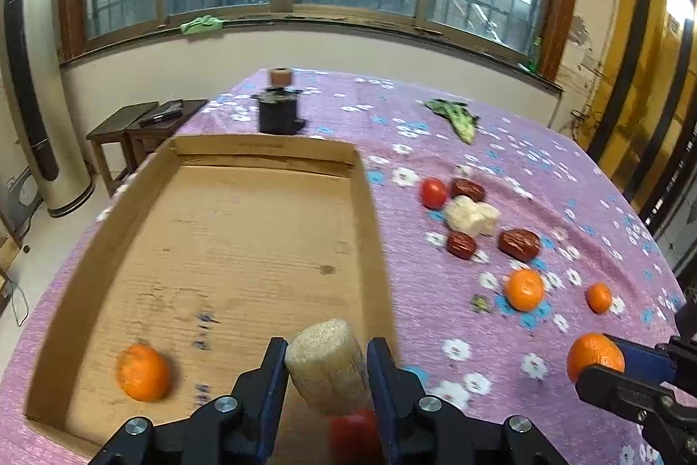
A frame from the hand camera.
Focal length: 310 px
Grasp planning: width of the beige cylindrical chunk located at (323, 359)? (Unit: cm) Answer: 2.9 centimeters
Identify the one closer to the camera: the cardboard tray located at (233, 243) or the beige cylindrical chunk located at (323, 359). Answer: The beige cylindrical chunk
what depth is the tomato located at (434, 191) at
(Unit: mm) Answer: 286 millimeters
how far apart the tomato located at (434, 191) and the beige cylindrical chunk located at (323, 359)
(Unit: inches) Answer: 9.3 inches
